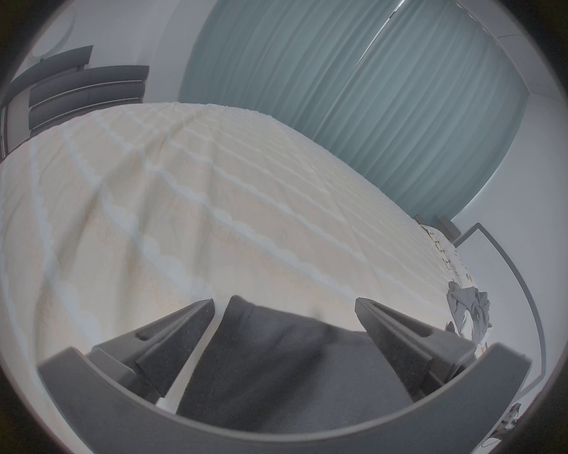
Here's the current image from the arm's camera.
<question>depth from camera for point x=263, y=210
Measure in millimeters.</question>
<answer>196 millimeters.</answer>
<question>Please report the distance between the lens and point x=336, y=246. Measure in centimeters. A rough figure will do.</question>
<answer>22 centimeters.</answer>
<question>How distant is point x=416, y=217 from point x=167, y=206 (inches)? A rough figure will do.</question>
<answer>74 inches.</answer>
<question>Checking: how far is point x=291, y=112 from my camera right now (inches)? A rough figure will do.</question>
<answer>44 inches.</answer>
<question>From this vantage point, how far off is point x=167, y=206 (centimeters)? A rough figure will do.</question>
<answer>13 centimeters.</answer>
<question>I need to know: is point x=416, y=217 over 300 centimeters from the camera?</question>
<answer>No.</answer>
